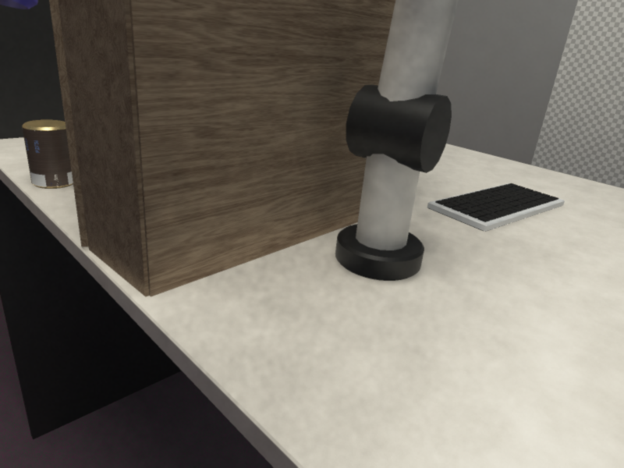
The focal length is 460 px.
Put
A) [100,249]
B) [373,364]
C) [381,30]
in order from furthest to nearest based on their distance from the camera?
1. [381,30]
2. [100,249]
3. [373,364]

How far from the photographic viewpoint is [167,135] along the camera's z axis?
0.483m

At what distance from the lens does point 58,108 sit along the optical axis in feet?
3.799

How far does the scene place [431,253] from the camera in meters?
0.713

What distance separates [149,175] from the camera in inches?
19.02

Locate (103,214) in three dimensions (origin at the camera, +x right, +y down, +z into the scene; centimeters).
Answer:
(-25.6, -2.3, 56.4)

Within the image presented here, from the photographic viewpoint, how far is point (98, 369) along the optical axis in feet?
4.941

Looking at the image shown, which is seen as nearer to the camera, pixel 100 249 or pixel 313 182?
pixel 100 249

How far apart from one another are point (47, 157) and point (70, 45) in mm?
355

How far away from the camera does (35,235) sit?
122.5cm

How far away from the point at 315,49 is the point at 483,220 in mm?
435

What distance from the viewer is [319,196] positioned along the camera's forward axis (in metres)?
0.703

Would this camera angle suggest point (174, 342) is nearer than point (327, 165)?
Yes

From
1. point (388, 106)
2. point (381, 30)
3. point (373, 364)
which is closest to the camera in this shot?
point (373, 364)

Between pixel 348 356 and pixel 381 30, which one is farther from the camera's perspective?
pixel 381 30

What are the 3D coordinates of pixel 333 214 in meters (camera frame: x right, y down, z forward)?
(0.035, -0.031, 0.746)

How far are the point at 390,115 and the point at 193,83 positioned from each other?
23.0 centimetres

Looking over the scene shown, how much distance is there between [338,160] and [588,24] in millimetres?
1224

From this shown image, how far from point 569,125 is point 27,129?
61.16 inches

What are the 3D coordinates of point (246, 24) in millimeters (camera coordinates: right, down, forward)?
(-73, -231, 507)

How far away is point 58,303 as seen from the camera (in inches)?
52.52

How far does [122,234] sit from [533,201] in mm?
794

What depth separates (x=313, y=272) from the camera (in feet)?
2.051
